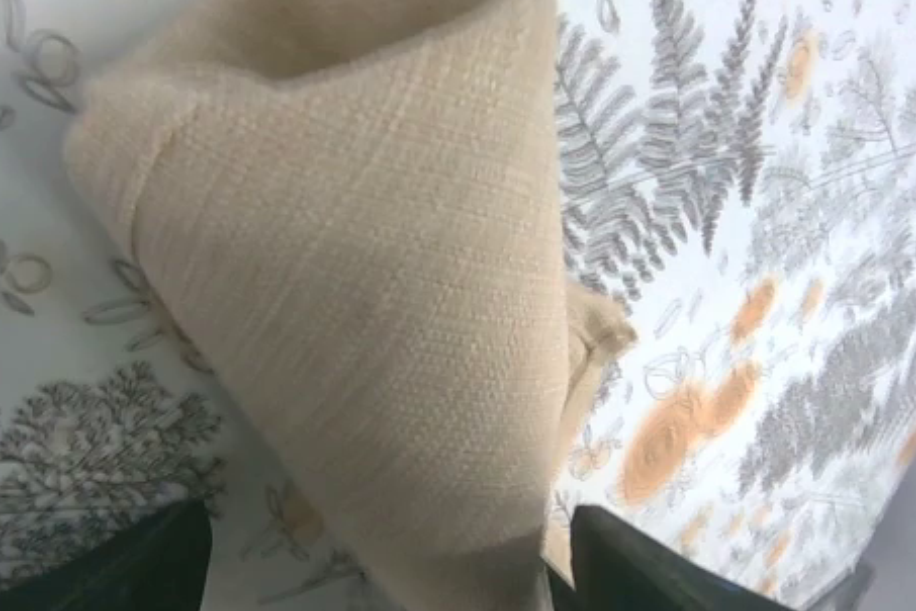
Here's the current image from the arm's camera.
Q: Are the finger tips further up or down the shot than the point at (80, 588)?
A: up
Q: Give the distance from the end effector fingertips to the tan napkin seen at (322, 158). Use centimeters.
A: 7.3
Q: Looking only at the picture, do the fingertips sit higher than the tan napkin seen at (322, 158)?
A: no
